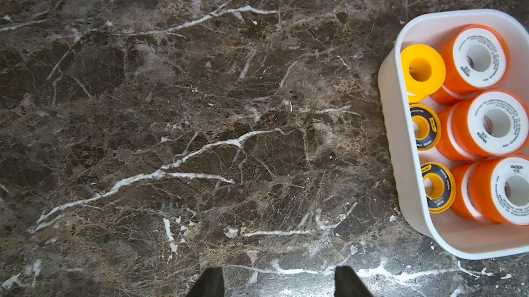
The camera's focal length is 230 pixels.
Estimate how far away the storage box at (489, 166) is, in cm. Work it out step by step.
Physical size ≈ 24.7 cm
Opposite edges: (460, 10), (506, 255)
Apparent size = √((506 - 460)² + (255 - 10)²) = 249 px
Depth = focal length · physical size / apparent size = 230 · 24.7 / 249 = 22.8 cm
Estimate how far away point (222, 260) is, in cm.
26.9
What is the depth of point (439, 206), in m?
0.270
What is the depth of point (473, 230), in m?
0.270
